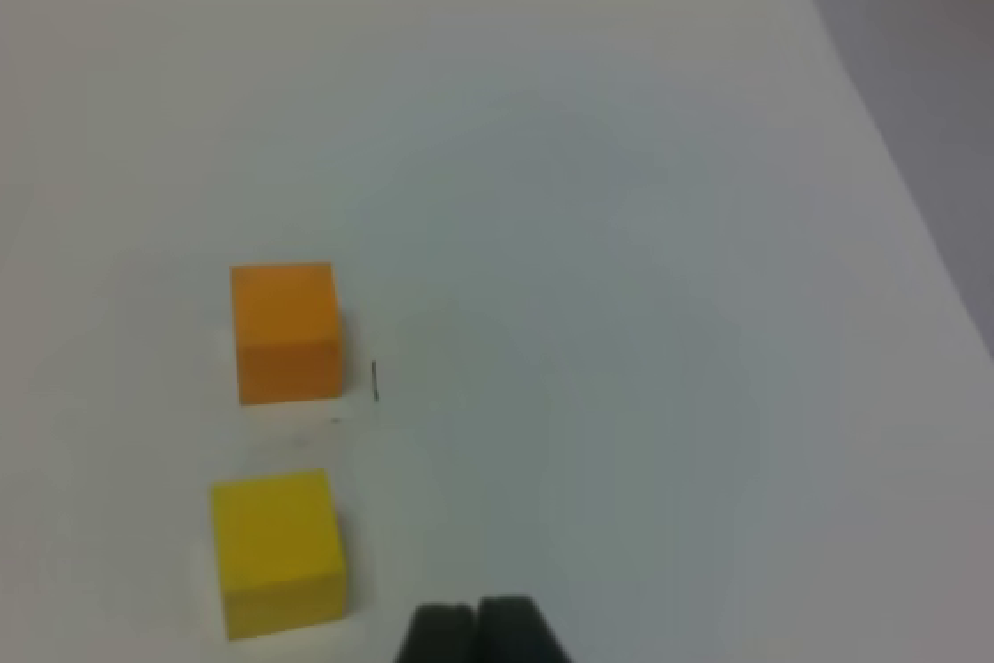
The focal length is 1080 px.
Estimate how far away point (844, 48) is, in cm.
66.6
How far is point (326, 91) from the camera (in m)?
0.580
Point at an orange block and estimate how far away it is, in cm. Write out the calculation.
Position in the image: (287, 316)
Opposite edges: (282, 265), (293, 399)
Span in pixels = √((293 - 282)² + (399 - 265)²) = 134 px
Physical span ≈ 5.5 cm
Distance from the camera = focal length · physical span / span in pixels = 1080 · 5.5 / 134 = 44.3 cm
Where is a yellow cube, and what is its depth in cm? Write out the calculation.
Position in the image: (275, 523)
Opposite edges: (268, 477), (290, 628)
Span in pixels = √((290 - 268)² + (628 - 477)²) = 153 px
Physical span ≈ 5.4 cm
Distance from the camera = focal length · physical span / span in pixels = 1080 · 5.4 / 153 = 38.1 cm
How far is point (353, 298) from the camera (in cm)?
48.9
